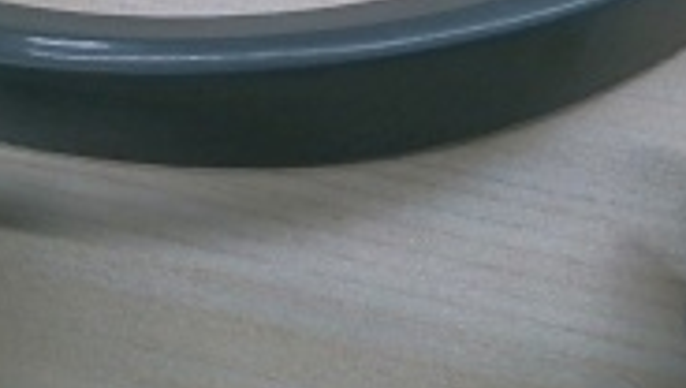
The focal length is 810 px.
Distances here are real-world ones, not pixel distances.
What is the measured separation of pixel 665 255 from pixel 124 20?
7.3 centimetres

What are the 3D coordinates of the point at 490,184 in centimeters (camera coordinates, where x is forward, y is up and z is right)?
(10.9, 0.1, 1.9)

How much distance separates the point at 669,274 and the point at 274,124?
0.174ft

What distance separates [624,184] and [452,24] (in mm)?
37

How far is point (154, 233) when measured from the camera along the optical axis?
0.102 metres

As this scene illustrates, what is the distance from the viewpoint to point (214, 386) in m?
0.097

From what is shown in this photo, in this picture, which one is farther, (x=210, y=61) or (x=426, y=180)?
(x=426, y=180)

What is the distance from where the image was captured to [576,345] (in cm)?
10.4

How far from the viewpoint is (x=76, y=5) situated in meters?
0.110

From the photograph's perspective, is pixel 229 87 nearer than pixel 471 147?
Yes

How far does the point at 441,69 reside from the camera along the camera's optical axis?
92mm

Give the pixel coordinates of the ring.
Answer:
(199, 76)

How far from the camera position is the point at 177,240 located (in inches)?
4.01

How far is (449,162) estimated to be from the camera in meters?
0.110

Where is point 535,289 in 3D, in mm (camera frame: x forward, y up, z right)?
(105, -11, 23)

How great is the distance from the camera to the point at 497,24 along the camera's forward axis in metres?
0.090

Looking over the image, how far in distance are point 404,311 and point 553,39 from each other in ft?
0.121

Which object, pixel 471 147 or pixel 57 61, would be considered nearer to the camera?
pixel 57 61
